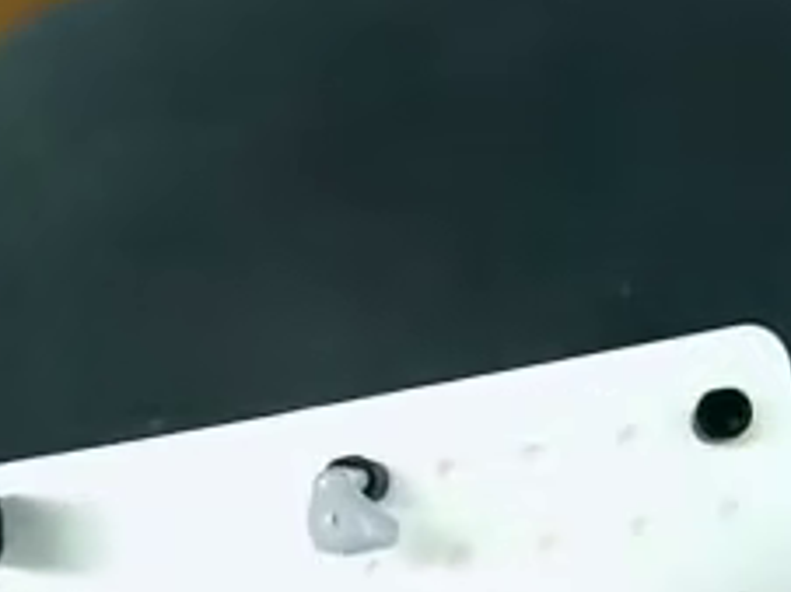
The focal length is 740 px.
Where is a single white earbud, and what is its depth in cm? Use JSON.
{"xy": [351, 513], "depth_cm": 13.5}
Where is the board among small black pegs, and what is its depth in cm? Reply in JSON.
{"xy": [722, 415], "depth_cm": 13.8}
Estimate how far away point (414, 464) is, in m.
0.166
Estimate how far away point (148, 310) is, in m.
0.209
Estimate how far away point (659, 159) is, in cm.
16.8
